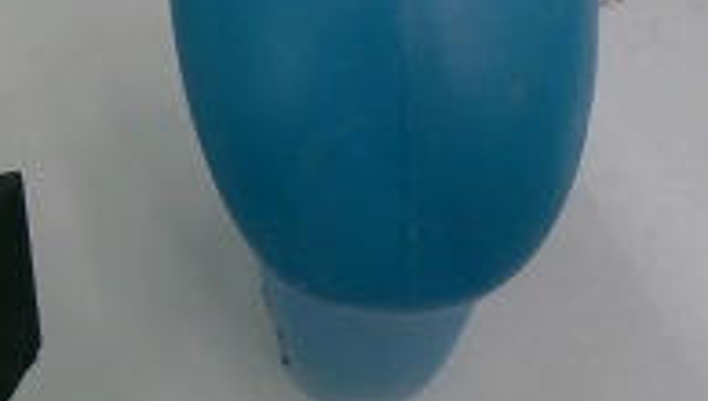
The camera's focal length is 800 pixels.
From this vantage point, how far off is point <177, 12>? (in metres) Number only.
0.092
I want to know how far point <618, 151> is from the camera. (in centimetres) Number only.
25.9
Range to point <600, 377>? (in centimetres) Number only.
23.5
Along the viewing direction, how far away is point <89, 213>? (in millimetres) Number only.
249
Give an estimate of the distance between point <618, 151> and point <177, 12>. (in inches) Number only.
7.8
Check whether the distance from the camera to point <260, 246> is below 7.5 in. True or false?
True
